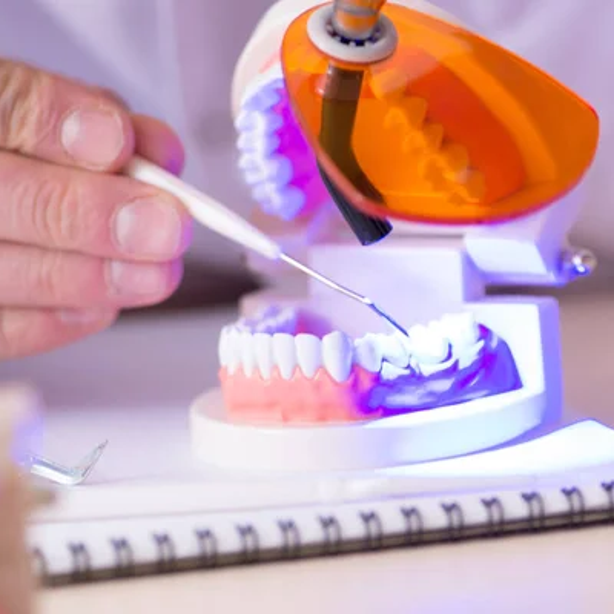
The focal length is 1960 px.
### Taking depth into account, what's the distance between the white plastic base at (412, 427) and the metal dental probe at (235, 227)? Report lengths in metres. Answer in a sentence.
It's about 0.063 metres.

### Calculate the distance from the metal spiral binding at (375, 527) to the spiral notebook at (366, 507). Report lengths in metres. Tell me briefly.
Somewhere around 0.005 metres.

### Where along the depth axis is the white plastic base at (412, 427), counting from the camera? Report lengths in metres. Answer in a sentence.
It's roughly 0.422 metres from the lens.

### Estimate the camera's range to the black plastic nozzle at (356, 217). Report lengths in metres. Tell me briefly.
Close to 0.430 metres.

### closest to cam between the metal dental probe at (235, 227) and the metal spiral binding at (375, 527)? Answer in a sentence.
The metal spiral binding is closer.

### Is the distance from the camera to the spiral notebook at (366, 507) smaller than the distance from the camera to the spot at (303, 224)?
Yes.

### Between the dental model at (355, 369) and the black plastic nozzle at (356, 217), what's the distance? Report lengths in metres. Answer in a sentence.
I'd say 0.033 metres.

